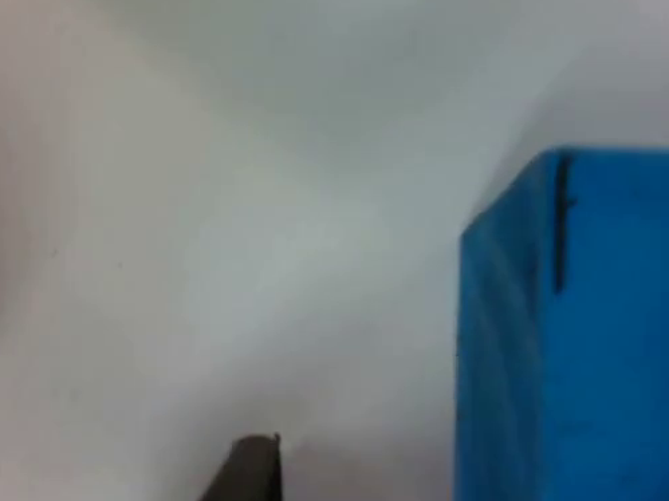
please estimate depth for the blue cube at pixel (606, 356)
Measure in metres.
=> The photo places the blue cube at pixel (606, 356) at a depth of 0.079 metres.
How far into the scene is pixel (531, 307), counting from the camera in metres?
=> The z-distance from the camera to pixel (531, 307) is 0.083 metres.
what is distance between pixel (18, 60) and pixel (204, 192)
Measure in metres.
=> The actual distance between pixel (18, 60) and pixel (204, 192) is close to 0.038 metres.
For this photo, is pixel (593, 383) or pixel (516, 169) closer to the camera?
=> In the comparison between pixel (593, 383) and pixel (516, 169), the closer to the camera is pixel (593, 383).
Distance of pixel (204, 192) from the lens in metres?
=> The distance between the lens and pixel (204, 192) is 0.134 metres.
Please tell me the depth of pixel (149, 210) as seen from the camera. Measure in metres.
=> Looking through the camera, pixel (149, 210) is about 0.133 metres away.
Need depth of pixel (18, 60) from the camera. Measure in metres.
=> The estimated depth of pixel (18, 60) from the camera is 0.136 metres.
